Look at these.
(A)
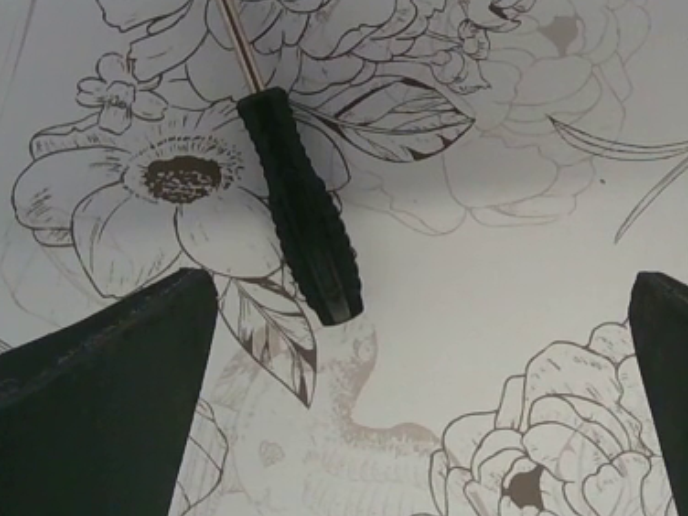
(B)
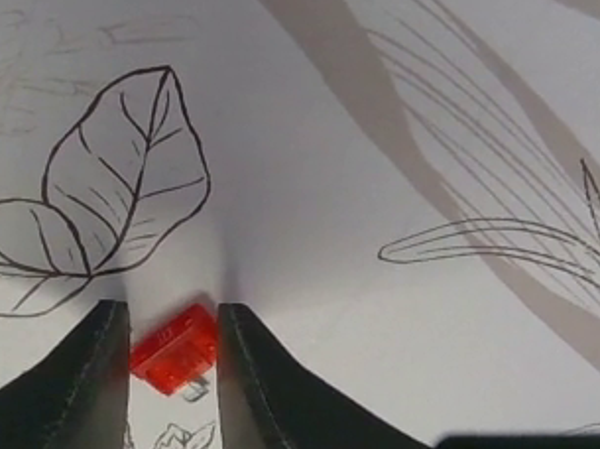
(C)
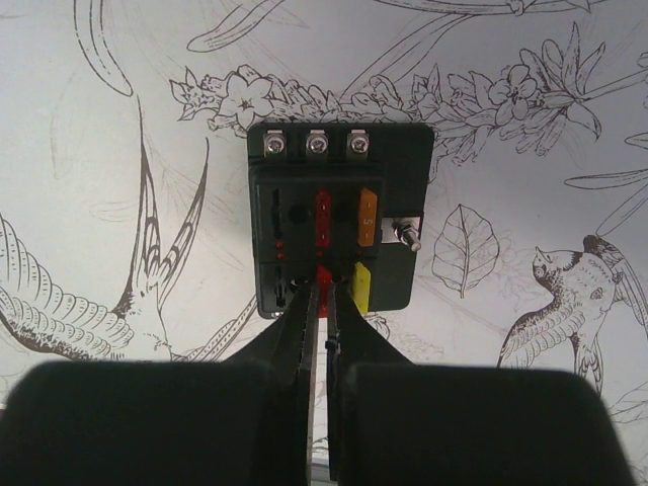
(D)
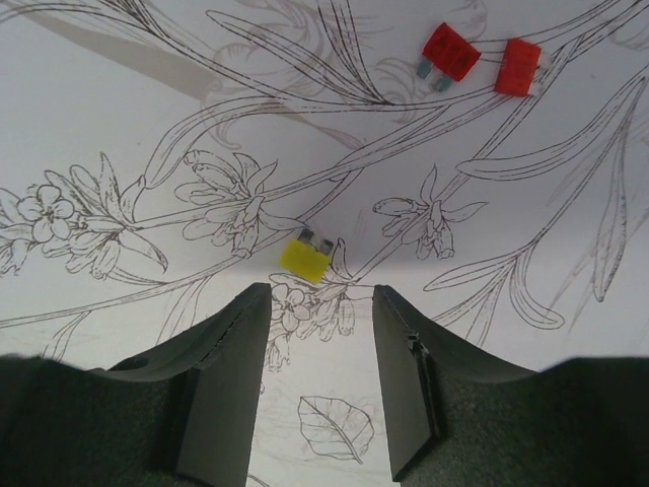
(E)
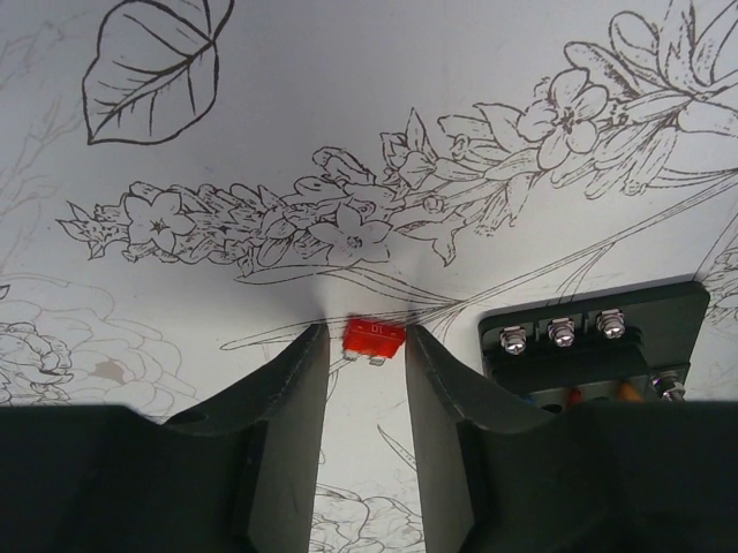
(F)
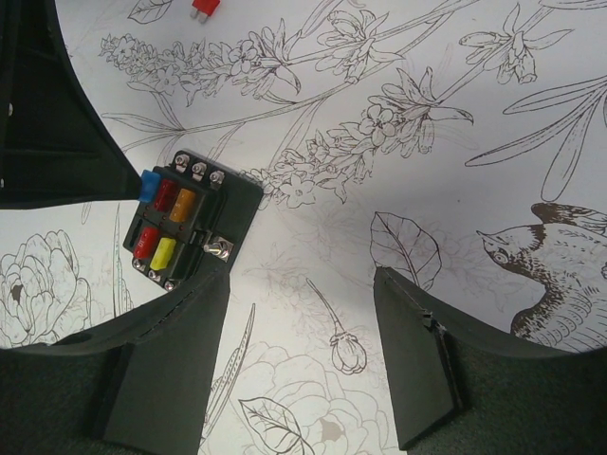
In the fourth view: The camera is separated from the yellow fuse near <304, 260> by 16.4cm.
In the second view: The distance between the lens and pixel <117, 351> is 14.5cm.
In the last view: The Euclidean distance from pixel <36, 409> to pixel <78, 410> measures 0.9cm.
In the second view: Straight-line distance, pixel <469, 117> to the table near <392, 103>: 1.5cm.
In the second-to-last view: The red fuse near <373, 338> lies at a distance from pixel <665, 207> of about 9.3cm.
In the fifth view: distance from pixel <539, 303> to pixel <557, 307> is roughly 0.6cm
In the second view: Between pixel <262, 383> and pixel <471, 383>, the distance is 9.0cm.
